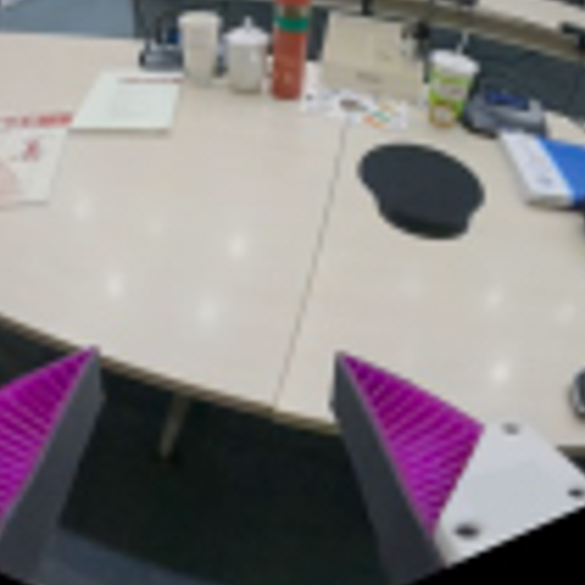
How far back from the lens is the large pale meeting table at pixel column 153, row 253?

59.3 centimetres

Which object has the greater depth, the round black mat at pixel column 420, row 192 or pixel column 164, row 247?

the round black mat at pixel column 420, row 192

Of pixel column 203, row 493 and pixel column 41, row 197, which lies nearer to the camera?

pixel column 41, row 197

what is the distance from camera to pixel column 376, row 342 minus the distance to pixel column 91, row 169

-15.8 centimetres

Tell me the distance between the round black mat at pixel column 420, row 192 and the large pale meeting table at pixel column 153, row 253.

41.1 centimetres

